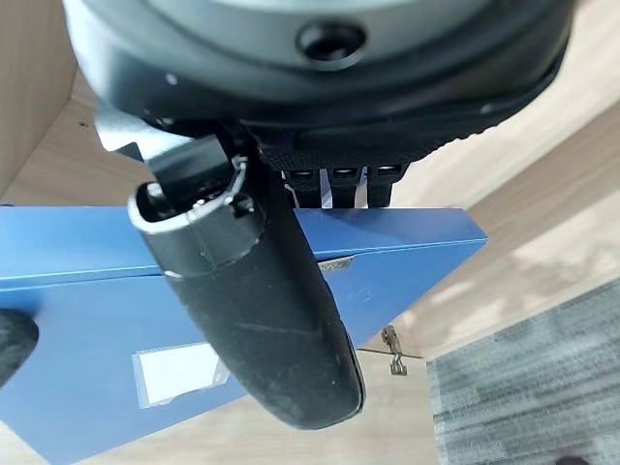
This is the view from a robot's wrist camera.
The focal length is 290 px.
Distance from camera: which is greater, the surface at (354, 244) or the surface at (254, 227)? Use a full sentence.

Looking at the surface at (354, 244) and the surface at (254, 227), the one further back is the surface at (354, 244).

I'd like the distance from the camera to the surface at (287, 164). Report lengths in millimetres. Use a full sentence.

The camera depth at the surface at (287, 164) is 69 millimeters.

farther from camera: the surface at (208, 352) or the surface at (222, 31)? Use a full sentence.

Between the surface at (208, 352) and the surface at (222, 31), the one lying at greater depth is the surface at (208, 352).

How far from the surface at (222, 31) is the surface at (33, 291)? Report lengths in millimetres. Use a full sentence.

The actual distance between the surface at (33, 291) and the surface at (222, 31) is close to 96 millimeters.

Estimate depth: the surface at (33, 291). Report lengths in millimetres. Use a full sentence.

The z-distance from the camera to the surface at (33, 291) is 89 millimeters.

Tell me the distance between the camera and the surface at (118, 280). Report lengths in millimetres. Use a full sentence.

The depth of the surface at (118, 280) is 96 millimeters.

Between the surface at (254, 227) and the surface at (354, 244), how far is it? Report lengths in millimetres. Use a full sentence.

The real-world distance between the surface at (354, 244) and the surface at (254, 227) is approximately 72 millimeters.

